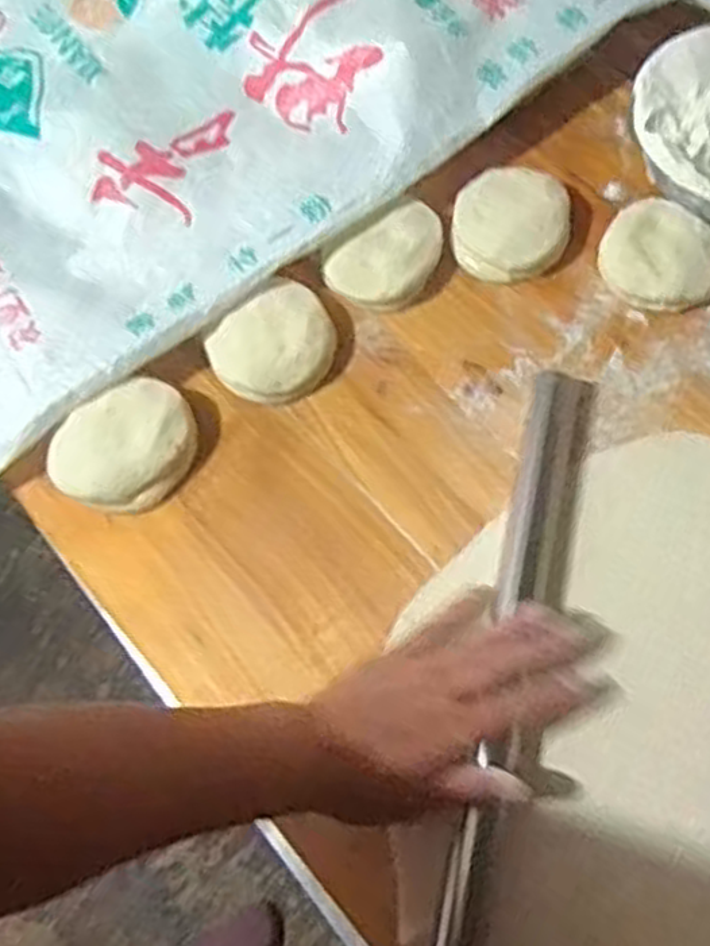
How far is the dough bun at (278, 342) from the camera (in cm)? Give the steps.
Edge pixels: (218, 381), (325, 305)
True span ≈ 9.9 cm
Span in pixels = √((325 − 218)² + (381 − 305)²) = 131 px
Focal length ≈ 920 px
Distance = focal length × true span / span in pixels = 920 × 9.9 / 131 = 69.5 cm
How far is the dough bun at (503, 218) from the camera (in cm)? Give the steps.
Edge pixels: (449, 226), (572, 226)
True span ≈ 9.9 cm
Span in pixels = 572 − 449 = 123 px
Distance = focal length × true span / span in pixels = 920 × 9.9 / 123 = 74.0 cm
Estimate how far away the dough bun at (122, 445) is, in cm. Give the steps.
Edge pixels: (47, 444), (199, 444)
True span ≈ 10.8 cm
Span in pixels = 199 − 47 = 152 px
Distance = focal length × true span / span in pixels = 920 × 10.8 / 152 = 65.4 cm
